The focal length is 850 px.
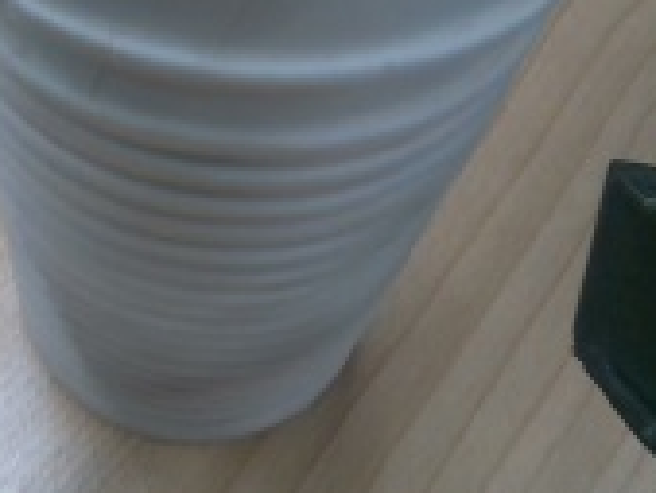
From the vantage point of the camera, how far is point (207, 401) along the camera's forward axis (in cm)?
14.8

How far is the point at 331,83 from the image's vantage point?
0.081 metres

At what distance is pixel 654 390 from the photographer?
0.091m

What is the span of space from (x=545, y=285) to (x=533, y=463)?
40 mm

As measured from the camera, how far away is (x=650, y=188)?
0.091 metres

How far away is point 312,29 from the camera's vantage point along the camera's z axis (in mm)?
76

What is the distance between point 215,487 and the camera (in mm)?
160

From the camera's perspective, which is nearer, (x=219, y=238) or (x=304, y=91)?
(x=304, y=91)

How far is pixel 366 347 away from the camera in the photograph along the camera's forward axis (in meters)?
0.180

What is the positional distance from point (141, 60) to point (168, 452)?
10.3 centimetres

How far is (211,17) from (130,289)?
5.2 centimetres

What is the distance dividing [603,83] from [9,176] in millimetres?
170

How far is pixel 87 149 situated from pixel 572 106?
0.532ft

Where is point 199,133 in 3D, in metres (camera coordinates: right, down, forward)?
(-0.013, -0.011, 0.084)

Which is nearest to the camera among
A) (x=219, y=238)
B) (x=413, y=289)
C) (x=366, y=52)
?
(x=366, y=52)

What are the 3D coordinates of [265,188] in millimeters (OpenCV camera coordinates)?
(-7, -7, 94)

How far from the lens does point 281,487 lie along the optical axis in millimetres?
162

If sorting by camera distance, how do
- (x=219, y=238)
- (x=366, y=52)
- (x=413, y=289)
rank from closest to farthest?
1. (x=366, y=52)
2. (x=219, y=238)
3. (x=413, y=289)

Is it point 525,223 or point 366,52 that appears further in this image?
point 525,223

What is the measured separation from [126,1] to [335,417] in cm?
11.4

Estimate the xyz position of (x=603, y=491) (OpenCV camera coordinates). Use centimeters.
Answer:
(5.1, 4.7, 17.6)

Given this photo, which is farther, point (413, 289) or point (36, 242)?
point (413, 289)

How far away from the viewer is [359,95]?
84mm
